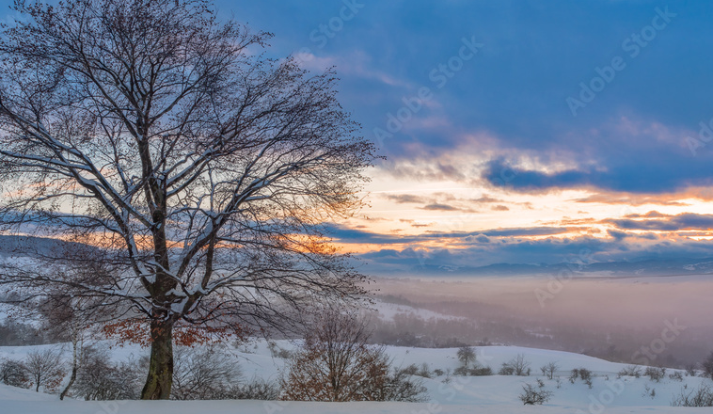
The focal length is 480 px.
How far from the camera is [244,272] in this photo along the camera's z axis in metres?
10.3

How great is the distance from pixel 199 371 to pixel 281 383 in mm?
6030

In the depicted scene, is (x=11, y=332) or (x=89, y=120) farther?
(x=11, y=332)

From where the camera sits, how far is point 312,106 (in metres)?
10.7

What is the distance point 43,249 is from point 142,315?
2.34 m

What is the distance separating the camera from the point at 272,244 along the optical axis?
10.1 m

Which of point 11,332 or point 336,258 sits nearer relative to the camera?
point 336,258

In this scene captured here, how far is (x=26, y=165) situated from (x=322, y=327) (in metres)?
10.8

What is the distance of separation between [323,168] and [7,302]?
6.72 m

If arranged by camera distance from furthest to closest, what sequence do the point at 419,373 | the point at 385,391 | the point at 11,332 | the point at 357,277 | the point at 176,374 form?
the point at 419,373 → the point at 11,332 → the point at 176,374 → the point at 385,391 → the point at 357,277

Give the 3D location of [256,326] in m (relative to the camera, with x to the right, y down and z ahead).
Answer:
(-2.19, 2.61, 10.43)

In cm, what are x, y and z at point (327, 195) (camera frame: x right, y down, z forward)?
(-65, -27, 1070)

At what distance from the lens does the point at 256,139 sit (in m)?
10.5

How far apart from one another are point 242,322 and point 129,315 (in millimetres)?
2520

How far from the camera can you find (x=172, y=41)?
33.4 feet

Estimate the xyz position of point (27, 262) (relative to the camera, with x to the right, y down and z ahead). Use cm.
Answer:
(-646, 108, 944)

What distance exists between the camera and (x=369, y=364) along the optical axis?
1777cm

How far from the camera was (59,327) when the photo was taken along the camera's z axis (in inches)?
396

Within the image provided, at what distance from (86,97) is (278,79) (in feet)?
13.2

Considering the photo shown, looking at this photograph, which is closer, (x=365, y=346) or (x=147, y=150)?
(x=147, y=150)

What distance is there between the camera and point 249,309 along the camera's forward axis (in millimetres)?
10370

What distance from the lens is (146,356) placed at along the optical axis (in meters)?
32.1

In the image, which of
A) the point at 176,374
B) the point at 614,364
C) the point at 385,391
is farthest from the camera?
the point at 614,364
